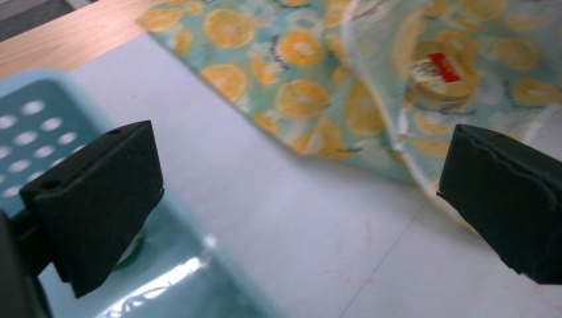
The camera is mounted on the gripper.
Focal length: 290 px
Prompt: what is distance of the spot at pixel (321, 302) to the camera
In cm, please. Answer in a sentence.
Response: The spot at pixel (321, 302) sits about 19.1 centimetres away.

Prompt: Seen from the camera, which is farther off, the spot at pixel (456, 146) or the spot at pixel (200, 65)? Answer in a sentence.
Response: The spot at pixel (200, 65) is the more distant one.

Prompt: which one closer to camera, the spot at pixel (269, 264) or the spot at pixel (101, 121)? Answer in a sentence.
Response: The spot at pixel (101, 121) is the nearer one.

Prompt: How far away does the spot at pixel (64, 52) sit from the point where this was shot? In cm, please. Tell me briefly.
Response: Roughly 29.0 centimetres.

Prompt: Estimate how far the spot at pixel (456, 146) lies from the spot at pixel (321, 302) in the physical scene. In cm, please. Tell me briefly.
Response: Roughly 15.3 centimetres.

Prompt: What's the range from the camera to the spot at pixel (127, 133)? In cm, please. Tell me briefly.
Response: 7.3 centimetres from the camera.

